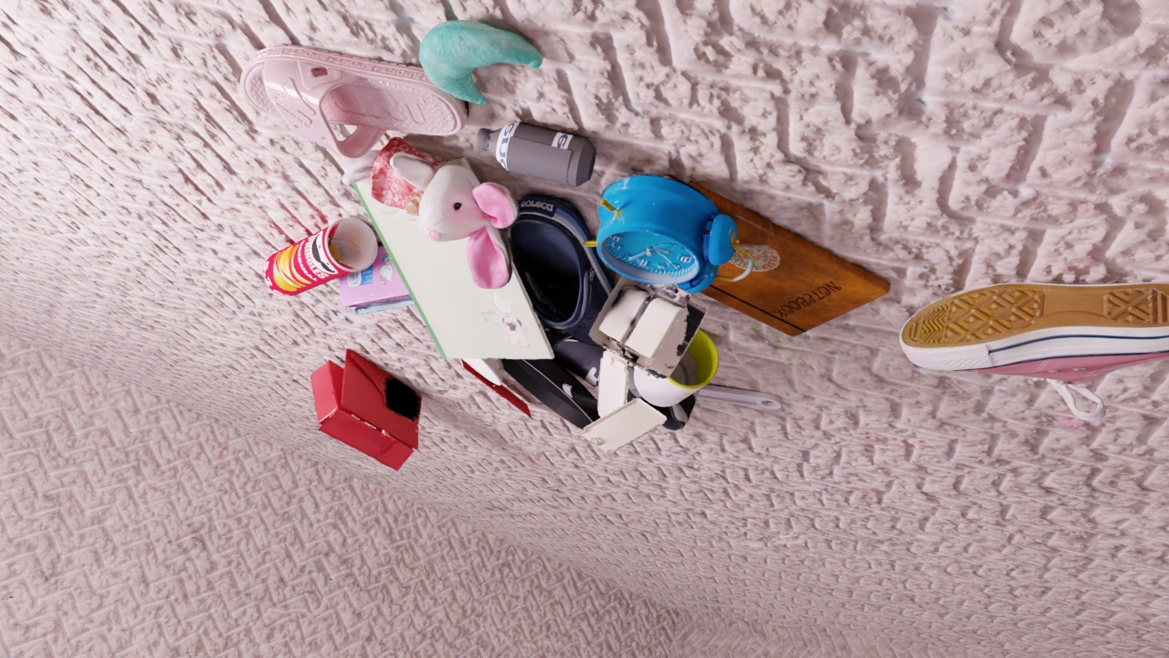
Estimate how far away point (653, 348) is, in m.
0.882
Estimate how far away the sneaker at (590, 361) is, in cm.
116.4
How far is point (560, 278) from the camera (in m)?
0.913
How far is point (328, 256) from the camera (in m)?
1.099
